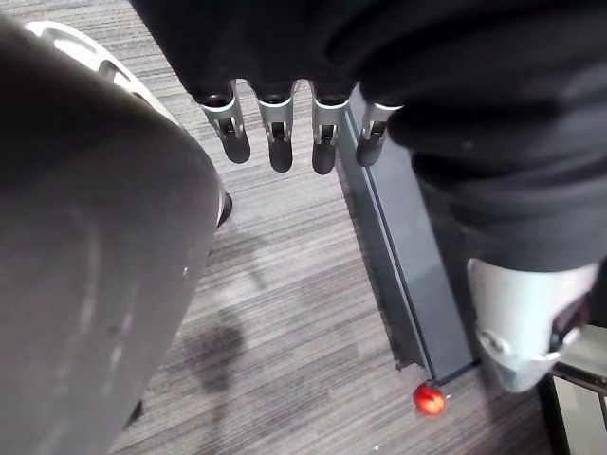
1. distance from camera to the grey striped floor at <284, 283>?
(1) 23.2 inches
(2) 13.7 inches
(1)
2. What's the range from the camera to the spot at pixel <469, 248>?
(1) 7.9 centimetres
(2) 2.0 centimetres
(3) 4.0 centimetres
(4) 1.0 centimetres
(1)
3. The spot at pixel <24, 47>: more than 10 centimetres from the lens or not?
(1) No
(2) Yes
(1)
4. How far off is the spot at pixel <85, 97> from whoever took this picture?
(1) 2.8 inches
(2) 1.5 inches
(1)
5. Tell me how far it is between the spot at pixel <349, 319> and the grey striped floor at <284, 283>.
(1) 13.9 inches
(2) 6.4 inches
(2)
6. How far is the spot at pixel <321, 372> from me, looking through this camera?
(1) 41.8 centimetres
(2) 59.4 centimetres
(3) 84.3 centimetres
(2)
